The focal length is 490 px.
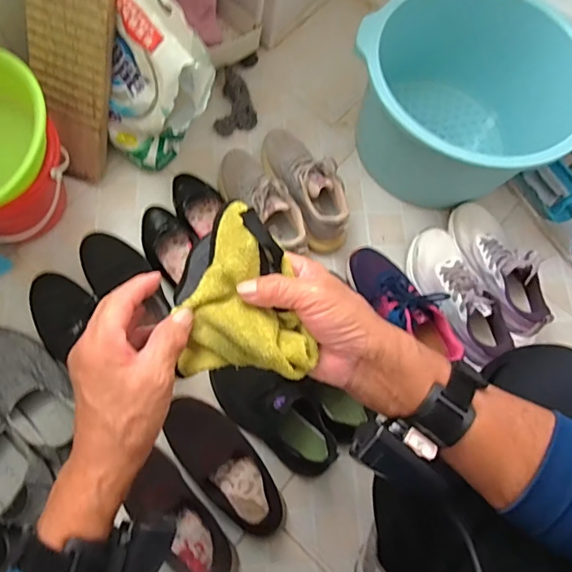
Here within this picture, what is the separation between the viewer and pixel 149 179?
34.83 inches

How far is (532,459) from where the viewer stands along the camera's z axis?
0.35 m

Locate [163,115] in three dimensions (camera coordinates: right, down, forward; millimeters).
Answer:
(-193, -267, 738)

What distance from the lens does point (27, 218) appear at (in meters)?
0.73

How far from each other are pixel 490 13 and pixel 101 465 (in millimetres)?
912

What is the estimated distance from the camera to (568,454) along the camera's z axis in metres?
0.37

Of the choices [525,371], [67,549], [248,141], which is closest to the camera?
[67,549]

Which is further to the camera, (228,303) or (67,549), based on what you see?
(228,303)

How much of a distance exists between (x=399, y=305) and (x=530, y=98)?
479 mm

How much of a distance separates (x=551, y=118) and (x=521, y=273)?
29.1 centimetres

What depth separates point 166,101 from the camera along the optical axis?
725 mm

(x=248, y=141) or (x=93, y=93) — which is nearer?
(x=93, y=93)

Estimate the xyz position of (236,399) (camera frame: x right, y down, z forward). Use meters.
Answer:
(-0.080, 0.174, 0.771)

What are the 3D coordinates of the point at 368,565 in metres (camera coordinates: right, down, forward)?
(0.110, 0.381, 0.712)

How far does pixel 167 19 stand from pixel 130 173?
310mm

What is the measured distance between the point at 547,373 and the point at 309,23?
91.6 cm

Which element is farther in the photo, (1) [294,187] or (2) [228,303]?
(1) [294,187]

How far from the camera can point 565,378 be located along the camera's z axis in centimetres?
46.7

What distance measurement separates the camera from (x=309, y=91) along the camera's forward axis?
100.4cm

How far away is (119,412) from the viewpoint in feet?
1.06

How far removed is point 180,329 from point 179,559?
485mm

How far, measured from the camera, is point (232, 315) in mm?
377

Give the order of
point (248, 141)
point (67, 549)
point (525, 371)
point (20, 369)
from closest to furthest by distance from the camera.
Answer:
point (67, 549) < point (525, 371) < point (20, 369) < point (248, 141)
